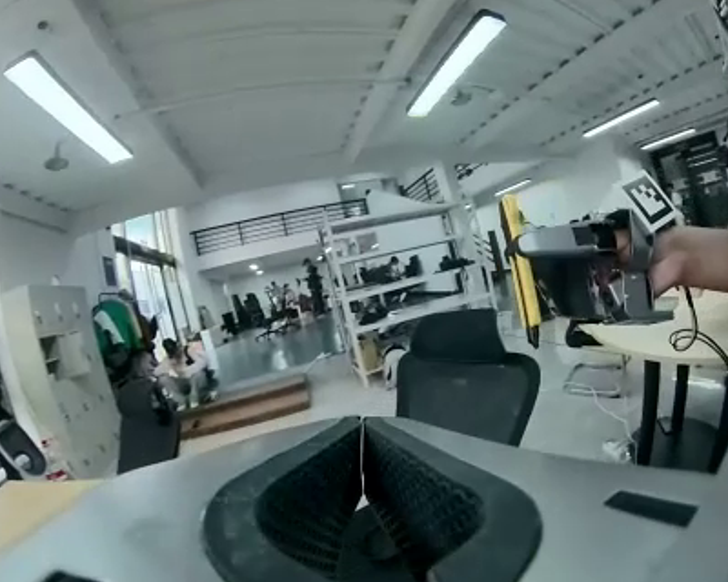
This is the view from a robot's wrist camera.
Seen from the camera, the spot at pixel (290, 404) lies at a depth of 277.4 cm.
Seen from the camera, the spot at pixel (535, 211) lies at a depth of 464.8 cm.
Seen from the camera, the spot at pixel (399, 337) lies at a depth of 328.6 cm.
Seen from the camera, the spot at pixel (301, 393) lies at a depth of 296.6 cm.
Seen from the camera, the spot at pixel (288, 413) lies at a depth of 273.3 cm.
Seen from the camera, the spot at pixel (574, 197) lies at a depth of 412.5 cm.
